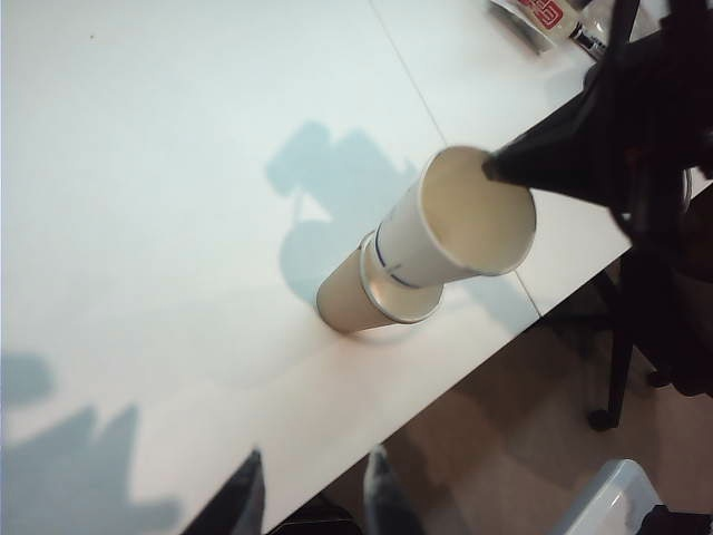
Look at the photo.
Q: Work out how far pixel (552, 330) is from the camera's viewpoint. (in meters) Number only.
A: 1.614
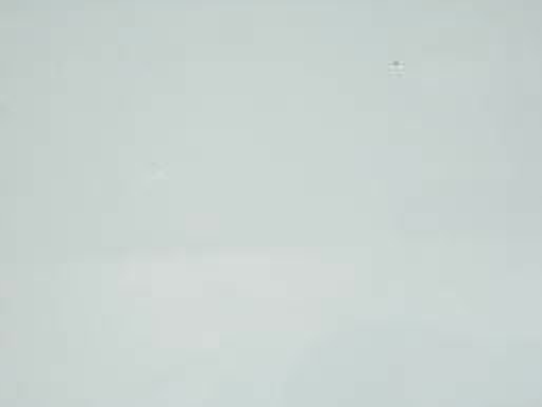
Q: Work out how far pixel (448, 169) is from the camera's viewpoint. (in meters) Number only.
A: 0.425
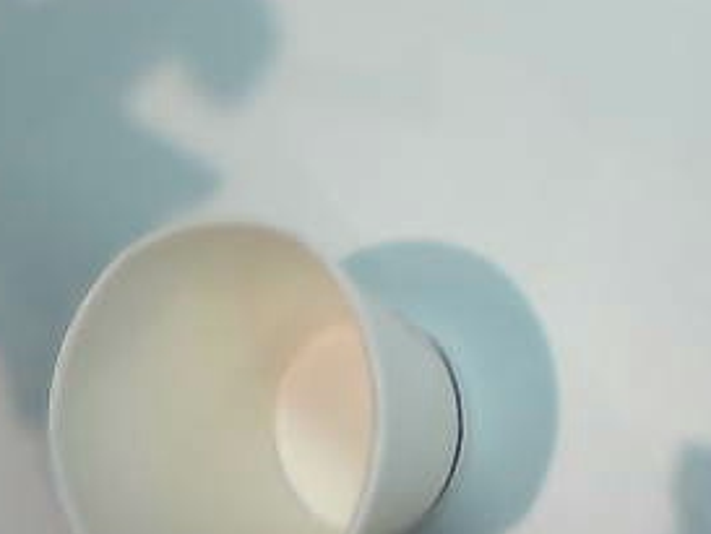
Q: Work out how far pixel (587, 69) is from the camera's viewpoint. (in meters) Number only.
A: 0.303
